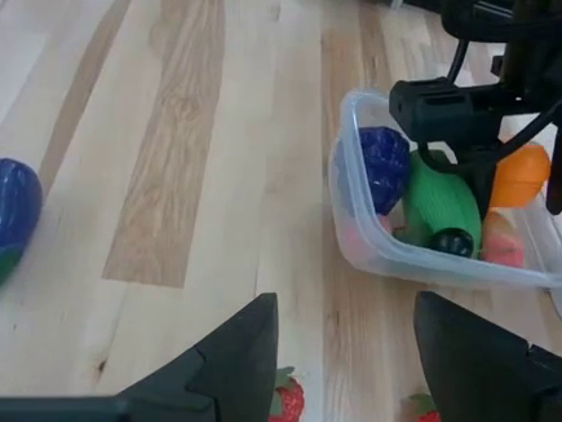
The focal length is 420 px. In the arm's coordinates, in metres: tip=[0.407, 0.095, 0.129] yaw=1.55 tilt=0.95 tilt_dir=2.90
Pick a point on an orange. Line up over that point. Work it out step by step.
Orange: pixel (522, 175)
Where the gripper would land: (251, 404)
Offset right in the picture ≈ 0.158 m
Offset up in the picture ≈ 0.138 m
Picture right, in the arm's axes = (cos(yaw), sin(yaw)) = (cos(1.55), sin(1.55)) = (0.021, 1.000)
Picture up, in the arm's axes = (-sin(yaw), cos(yaw)) = (-1.000, 0.021)
Move = offset right × picture right + offset up × picture up = 0.158 × (0.021, 1.000) + 0.138 × (-1.000, 0.021) = (-0.135, 0.161) m
Target = tip + move = (0.407, 0.095) + (-0.135, 0.161) = (0.272, 0.256) m
Length of the move = √((-0.135)² + 0.161²) = 0.210 m
Lined up to begin with (within 0.02 m)? 0.210 ≥ 0.02, so no
